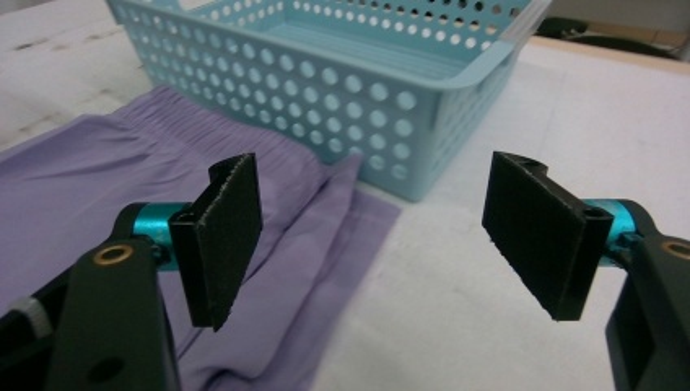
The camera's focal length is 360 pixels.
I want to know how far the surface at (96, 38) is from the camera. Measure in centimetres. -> Approx. 41.3 cm
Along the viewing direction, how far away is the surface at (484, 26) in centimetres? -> Approx. 31.1 cm
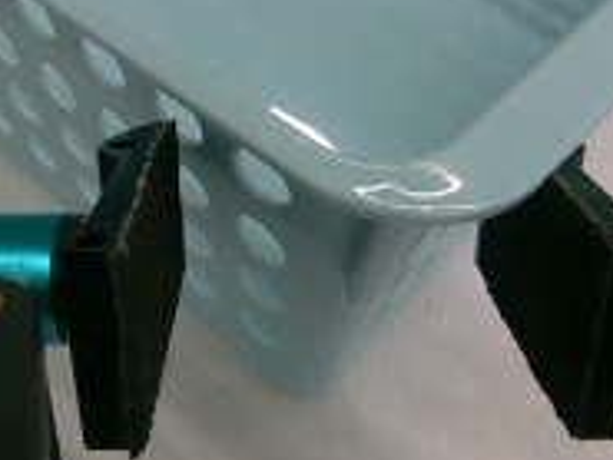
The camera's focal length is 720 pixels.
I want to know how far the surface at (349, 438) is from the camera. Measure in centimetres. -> Approx. 14.6 cm
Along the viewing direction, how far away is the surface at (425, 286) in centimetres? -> Approx. 16.8 cm
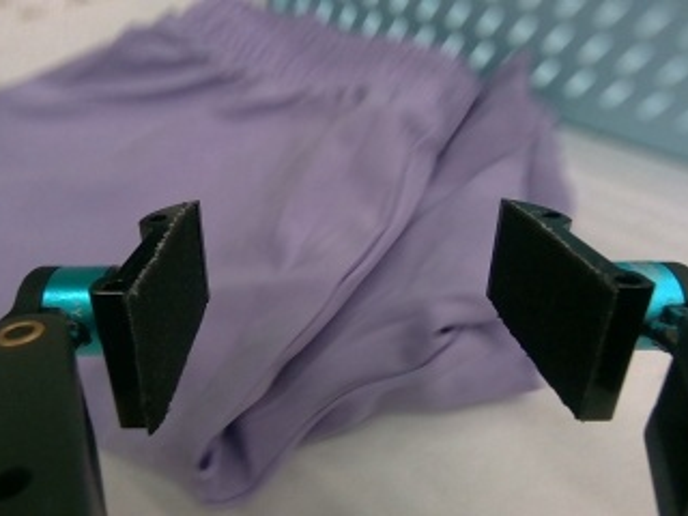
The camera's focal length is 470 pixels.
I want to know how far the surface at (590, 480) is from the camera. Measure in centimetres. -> Approx. 12.3 cm
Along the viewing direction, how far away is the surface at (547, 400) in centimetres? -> Approx. 13.6 cm
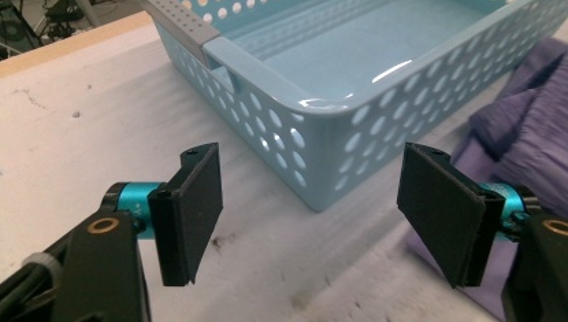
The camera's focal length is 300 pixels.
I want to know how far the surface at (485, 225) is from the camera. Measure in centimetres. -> Approx. 7.1 cm
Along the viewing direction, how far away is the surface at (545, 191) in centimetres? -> Approx. 13.5 cm
